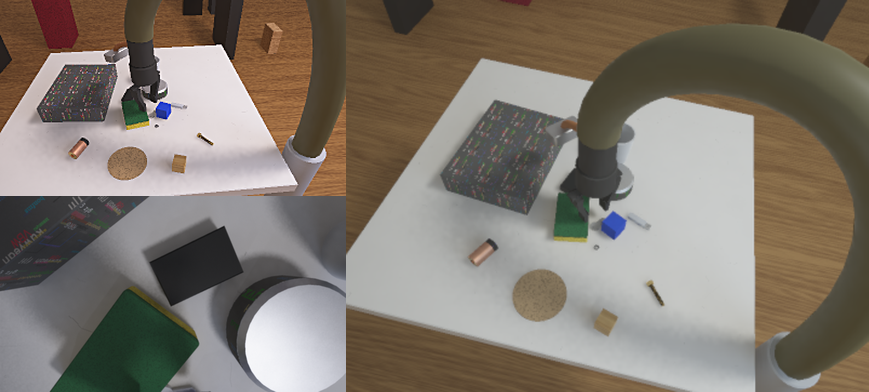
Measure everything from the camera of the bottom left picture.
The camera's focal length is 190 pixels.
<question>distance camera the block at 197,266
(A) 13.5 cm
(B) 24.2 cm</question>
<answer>A</answer>
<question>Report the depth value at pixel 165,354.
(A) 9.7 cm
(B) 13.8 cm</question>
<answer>B</answer>
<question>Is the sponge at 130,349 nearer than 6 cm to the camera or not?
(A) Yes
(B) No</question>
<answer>B</answer>
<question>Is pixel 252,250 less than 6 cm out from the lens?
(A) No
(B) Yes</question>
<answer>A</answer>
